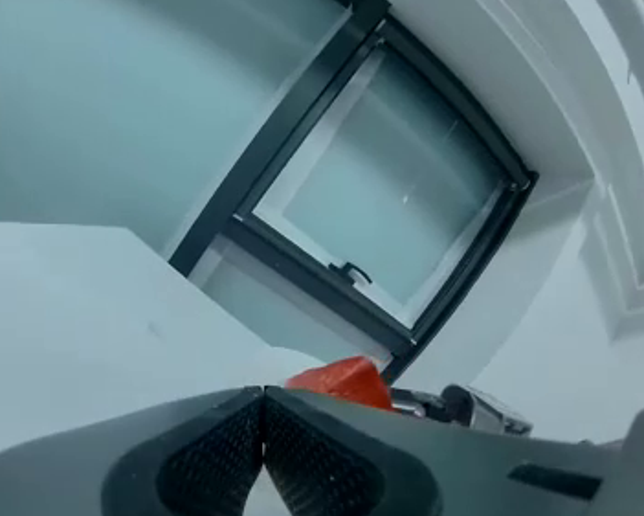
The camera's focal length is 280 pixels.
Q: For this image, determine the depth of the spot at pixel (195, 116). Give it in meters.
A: The depth is 0.719 m.
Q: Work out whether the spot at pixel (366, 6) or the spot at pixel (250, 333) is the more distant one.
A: I think the spot at pixel (366, 6).
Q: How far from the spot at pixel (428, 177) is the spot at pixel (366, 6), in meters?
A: Around 0.602 m.
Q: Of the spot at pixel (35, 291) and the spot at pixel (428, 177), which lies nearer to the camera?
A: That's the spot at pixel (35, 291).
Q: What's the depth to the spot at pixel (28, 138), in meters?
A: 0.553 m.
